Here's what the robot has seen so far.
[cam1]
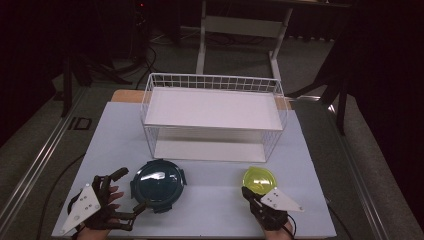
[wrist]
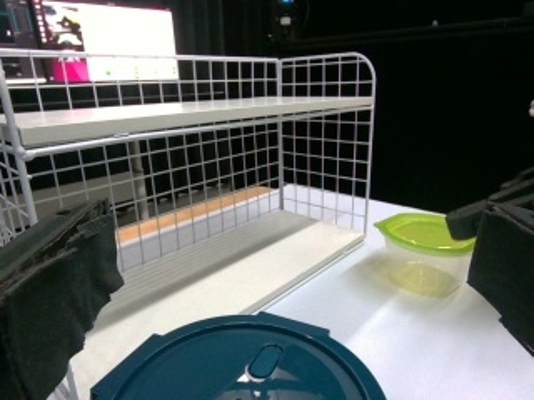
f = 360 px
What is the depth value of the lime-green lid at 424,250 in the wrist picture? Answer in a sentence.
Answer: It's roughly 14.1 in from the lens.
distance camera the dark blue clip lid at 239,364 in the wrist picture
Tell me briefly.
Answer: 8.0 in.
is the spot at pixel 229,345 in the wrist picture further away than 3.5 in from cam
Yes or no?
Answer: Yes.
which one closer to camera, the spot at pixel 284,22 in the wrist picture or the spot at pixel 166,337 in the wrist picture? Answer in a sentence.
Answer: Pretty sure it's the spot at pixel 166,337 in the wrist picture.
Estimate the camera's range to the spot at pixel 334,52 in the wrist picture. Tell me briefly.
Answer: Looks like 55.4 in.
